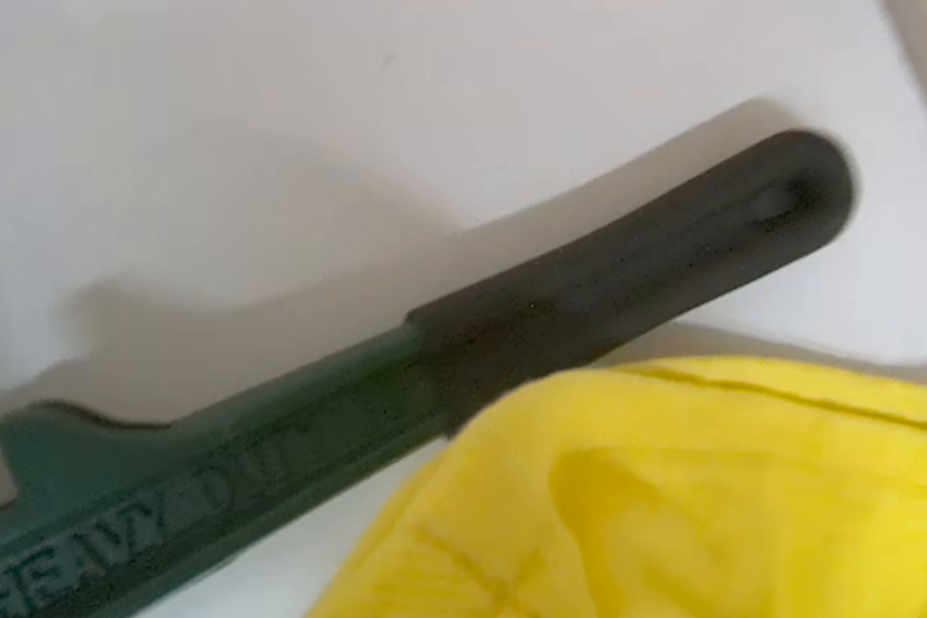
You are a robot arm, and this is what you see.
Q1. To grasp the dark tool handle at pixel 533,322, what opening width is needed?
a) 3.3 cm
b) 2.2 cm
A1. b) 2.2 cm

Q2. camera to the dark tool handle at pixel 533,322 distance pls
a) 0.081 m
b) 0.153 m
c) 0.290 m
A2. b) 0.153 m

